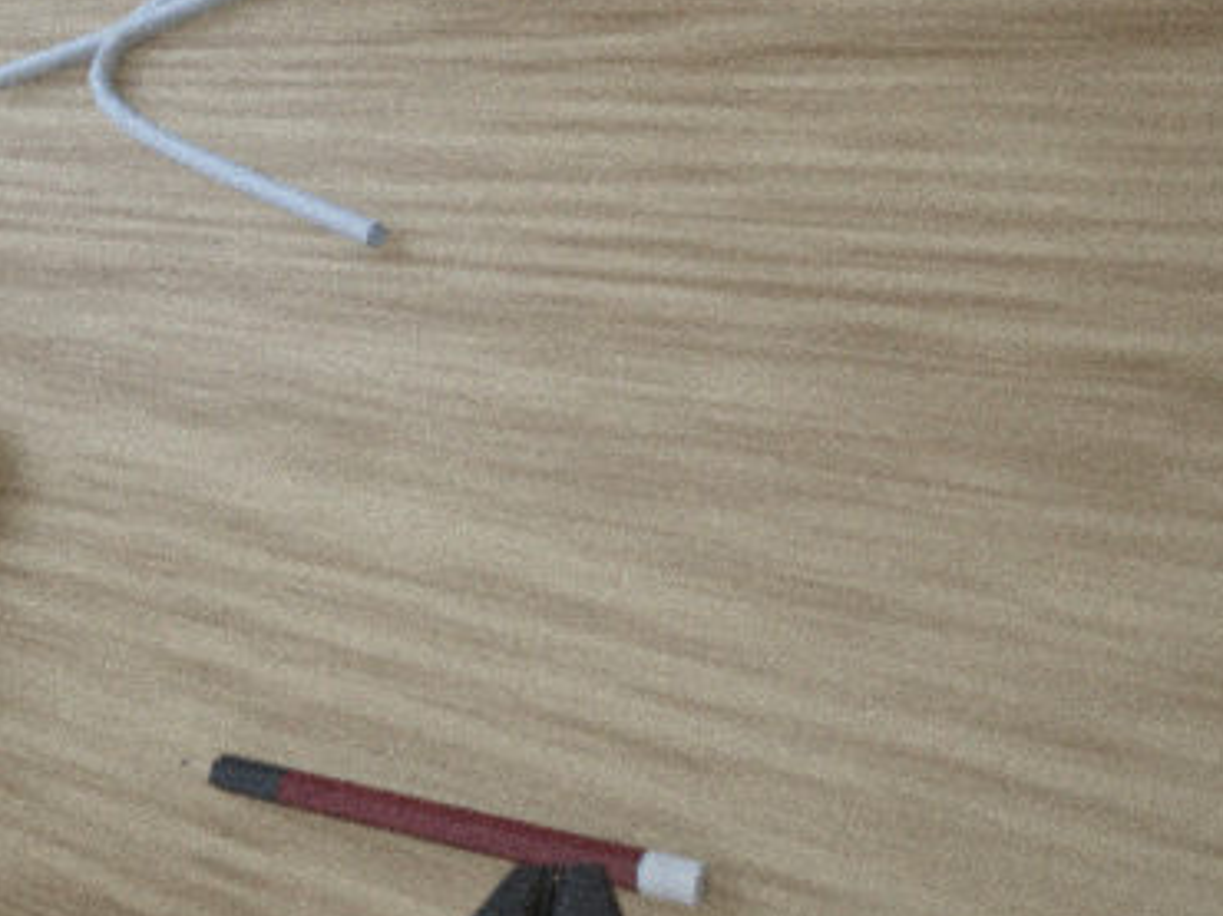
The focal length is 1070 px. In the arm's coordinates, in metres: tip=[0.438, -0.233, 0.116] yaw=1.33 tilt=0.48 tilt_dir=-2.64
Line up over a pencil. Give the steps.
Pencil: at (457, 828)
Going straight down, the gripper lands at: (660, 846)
Offset right in the picture ≈ -0.039 m
Offset up in the picture ≈ 0.004 m
Picture right, in the arm's axes = (cos(yaw), sin(yaw)) = (cos(1.33), sin(1.33)) = (0.238, 0.971)
Picture up, in the arm's axes = (-sin(yaw), cos(yaw)) = (-0.971, 0.238)
Move = offset right * picture right + offset up * picture up = -0.039 * (0.238, 0.971) + 0.004 * (-0.971, 0.238) = (-0.013, -0.037) m
Target = tip + move = (0.438, -0.233) + (-0.013, -0.037) = (0.425, -0.270) m
Distance to move = sqrt((-0.013)^2 + (-0.037)^2) = 0.039 m
Lined up before moving (within 0.02 m)? 0.039 >= 0.02, so no
